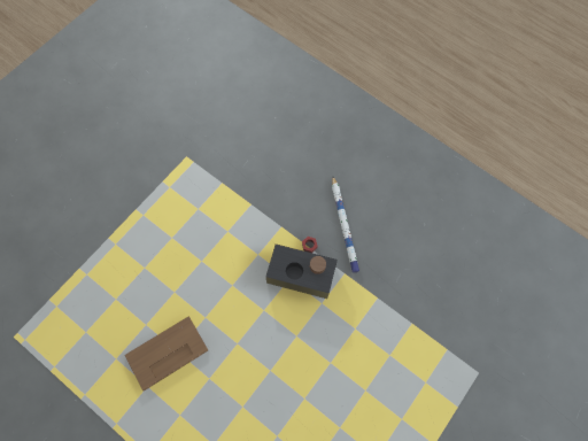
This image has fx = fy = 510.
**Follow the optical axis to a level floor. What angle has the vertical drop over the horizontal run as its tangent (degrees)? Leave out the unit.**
69

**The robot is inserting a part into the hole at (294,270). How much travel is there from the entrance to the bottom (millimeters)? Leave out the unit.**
20

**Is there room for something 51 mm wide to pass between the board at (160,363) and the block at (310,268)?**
yes

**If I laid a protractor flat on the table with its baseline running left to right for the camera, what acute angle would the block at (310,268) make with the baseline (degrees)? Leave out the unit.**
15

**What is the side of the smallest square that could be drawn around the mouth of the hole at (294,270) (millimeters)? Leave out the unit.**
23

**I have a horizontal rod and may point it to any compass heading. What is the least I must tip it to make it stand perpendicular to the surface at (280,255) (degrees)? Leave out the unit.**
90

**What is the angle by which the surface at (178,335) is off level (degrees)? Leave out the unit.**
0

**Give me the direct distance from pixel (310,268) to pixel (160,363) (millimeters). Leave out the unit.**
223

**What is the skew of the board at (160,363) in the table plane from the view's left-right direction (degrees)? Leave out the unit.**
33

